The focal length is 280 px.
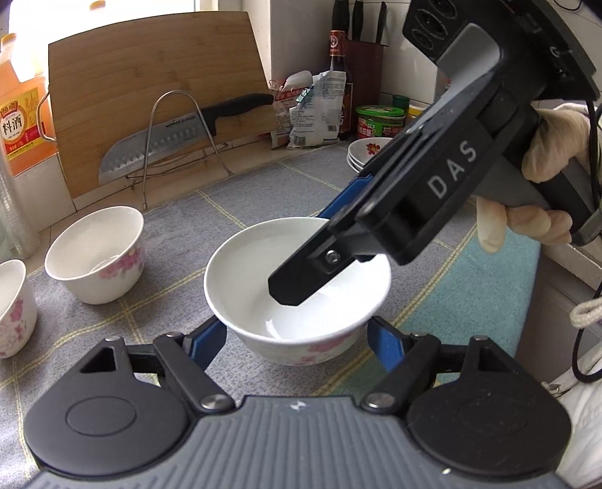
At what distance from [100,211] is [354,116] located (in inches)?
20.34

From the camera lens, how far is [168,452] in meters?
0.04

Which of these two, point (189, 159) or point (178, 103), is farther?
point (189, 159)

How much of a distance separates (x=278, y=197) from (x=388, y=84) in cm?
45.5

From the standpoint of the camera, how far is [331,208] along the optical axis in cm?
19.3

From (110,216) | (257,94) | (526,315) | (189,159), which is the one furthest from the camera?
(189,159)

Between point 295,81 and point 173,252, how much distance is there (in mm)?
431

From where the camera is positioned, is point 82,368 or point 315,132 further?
point 315,132

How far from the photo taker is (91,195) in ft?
1.19

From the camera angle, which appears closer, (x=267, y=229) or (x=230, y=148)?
(x=267, y=229)

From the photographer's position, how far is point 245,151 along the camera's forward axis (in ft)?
1.66

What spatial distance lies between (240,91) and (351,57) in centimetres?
26.4

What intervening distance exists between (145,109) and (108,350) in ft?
1.18

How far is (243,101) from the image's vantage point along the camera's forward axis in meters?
0.38

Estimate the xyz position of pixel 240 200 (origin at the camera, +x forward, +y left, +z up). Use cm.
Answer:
(35.6, 7.4, 6.8)

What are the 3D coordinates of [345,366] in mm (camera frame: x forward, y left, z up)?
(181, -33, -79)

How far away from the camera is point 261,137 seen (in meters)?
0.55

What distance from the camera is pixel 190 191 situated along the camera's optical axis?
0.38 meters

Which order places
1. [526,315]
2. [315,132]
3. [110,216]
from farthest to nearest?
[315,132]
[110,216]
[526,315]

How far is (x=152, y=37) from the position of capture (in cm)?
28.5

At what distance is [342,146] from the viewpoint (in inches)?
20.68

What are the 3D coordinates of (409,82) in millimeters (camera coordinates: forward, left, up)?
(518, -255, 389)

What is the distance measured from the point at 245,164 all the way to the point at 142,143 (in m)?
0.18
